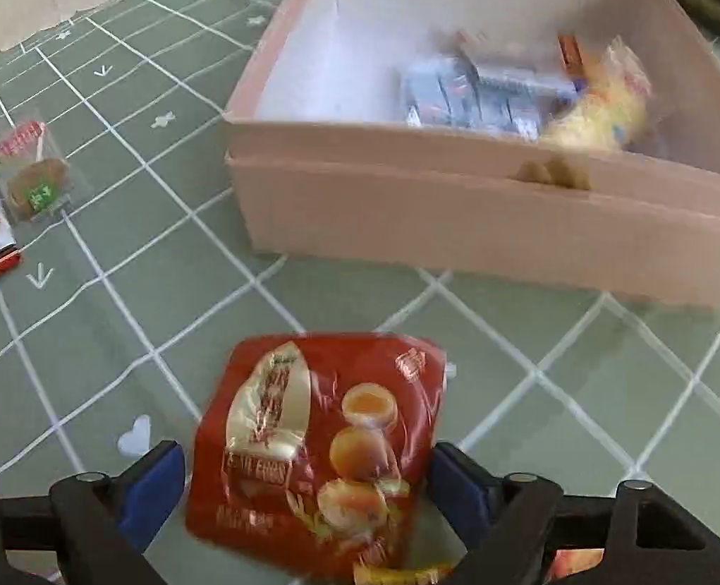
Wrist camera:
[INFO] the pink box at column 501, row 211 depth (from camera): 16.6 centimeters.
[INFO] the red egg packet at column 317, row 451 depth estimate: 14.4 centimeters.
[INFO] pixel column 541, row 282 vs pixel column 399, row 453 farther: Pixel column 541, row 282.
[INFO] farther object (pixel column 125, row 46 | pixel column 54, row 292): Pixel column 125, row 46.
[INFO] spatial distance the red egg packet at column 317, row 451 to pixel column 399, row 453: 2.3 centimeters.
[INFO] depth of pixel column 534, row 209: 16.2 centimeters.
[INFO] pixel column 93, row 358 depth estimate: 18.3 centimeters.
